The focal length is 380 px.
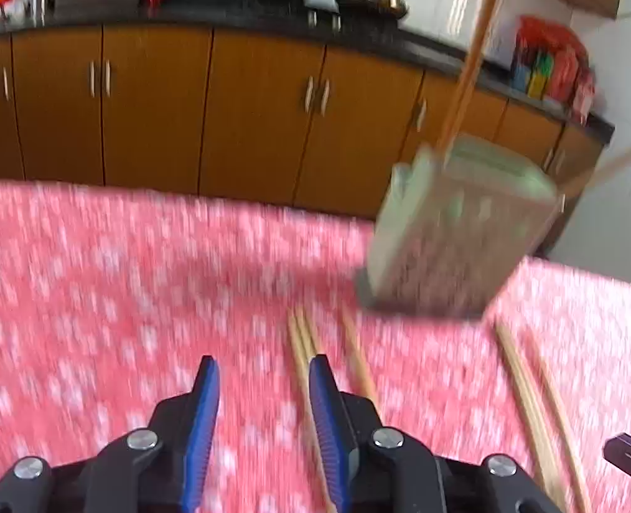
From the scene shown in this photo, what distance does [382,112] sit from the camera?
1325 mm

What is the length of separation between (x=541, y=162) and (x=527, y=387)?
5.369ft

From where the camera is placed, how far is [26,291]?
0.761 feet

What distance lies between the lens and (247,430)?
20.6 cm

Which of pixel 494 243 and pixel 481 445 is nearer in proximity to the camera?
pixel 481 445

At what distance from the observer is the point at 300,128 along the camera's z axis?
4.344 feet

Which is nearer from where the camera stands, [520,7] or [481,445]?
[481,445]

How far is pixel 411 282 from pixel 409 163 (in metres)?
1.28

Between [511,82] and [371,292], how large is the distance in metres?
1.98

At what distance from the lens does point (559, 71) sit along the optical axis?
147.6 centimetres

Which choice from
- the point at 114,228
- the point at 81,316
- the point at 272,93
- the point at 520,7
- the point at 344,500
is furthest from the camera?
the point at 520,7

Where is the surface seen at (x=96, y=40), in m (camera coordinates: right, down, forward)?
(-0.693, -0.734, 0.968)

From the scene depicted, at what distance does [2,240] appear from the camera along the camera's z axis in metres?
0.26

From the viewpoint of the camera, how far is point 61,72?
99.8 centimetres

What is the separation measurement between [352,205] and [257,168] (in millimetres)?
425

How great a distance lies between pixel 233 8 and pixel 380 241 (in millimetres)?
1510

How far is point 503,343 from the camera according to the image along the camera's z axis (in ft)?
1.05

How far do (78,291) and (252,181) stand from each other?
122.4 centimetres

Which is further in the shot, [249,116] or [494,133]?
[494,133]

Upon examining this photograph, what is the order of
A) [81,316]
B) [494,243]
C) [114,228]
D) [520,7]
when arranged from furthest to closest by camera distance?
[520,7], [114,228], [494,243], [81,316]

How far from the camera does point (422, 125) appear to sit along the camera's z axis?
1.38 metres

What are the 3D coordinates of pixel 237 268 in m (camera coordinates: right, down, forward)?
(-0.065, 0.010, 0.315)

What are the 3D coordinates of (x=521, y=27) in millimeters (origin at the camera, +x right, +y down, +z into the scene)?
(1160, -1232, 1580)
